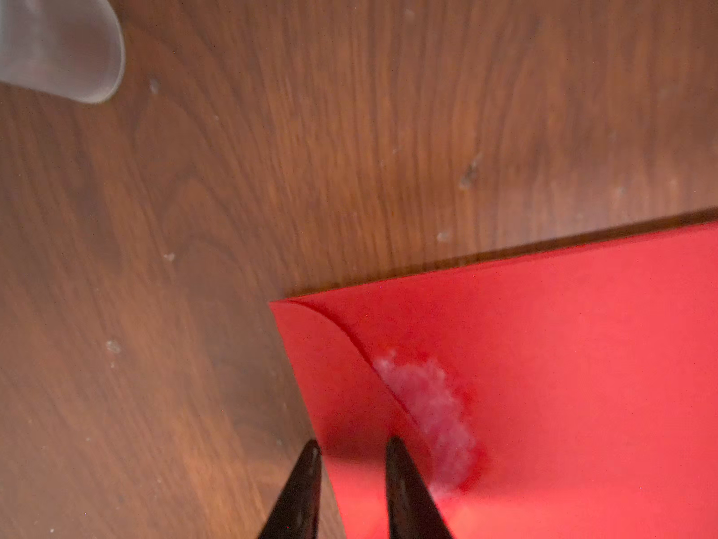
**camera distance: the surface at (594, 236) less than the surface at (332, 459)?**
Yes

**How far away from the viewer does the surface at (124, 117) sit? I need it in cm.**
About 8.0cm

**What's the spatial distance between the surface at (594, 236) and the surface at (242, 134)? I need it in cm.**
About 8.5cm

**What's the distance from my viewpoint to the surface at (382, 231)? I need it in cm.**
About 7.5cm

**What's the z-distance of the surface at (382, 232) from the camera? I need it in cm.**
About 7.5cm

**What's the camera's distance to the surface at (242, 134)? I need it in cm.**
About 7.6cm

